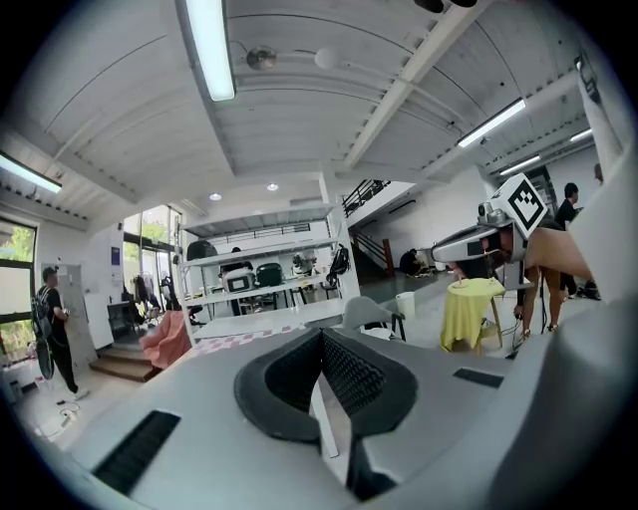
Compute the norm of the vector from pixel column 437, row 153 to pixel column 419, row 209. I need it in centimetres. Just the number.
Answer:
226.4
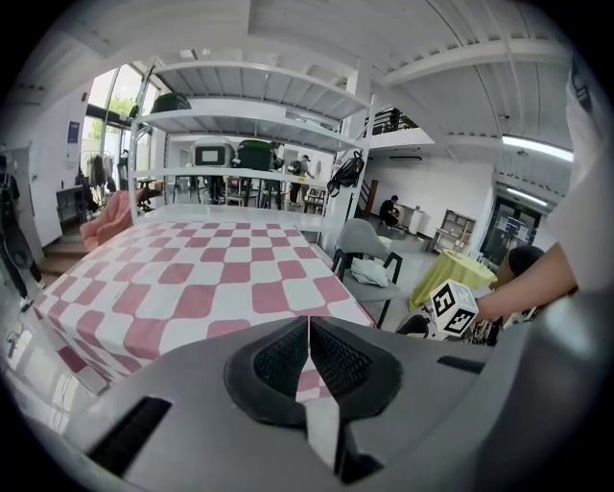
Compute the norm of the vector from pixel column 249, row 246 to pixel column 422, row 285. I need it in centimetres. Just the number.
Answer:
158.2
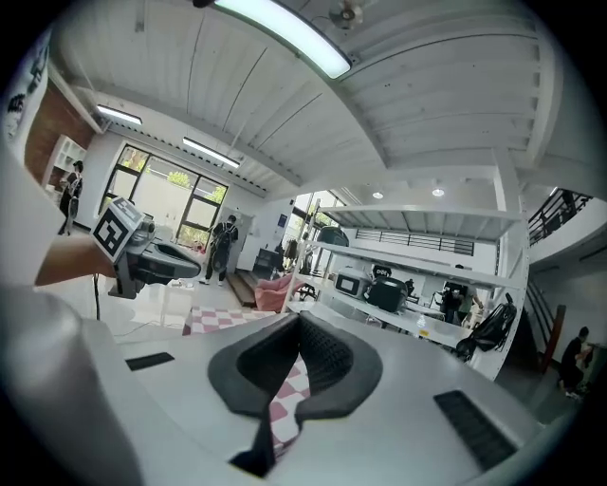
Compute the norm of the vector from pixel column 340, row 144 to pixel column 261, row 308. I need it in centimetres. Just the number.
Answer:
276.4
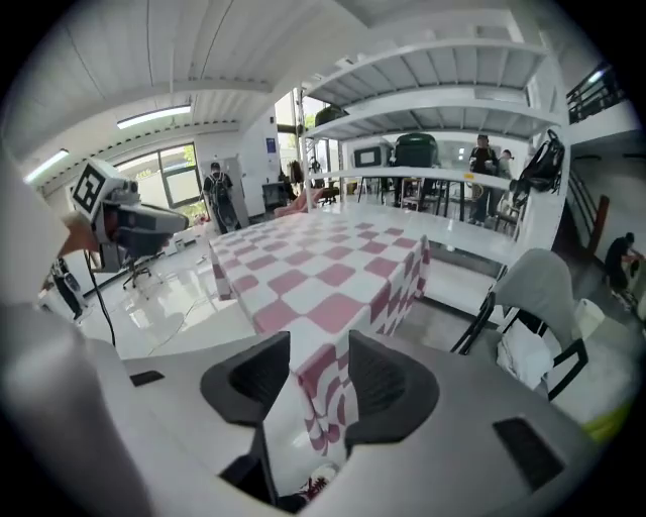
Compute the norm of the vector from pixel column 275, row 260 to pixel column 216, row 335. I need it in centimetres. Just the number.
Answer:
113.0
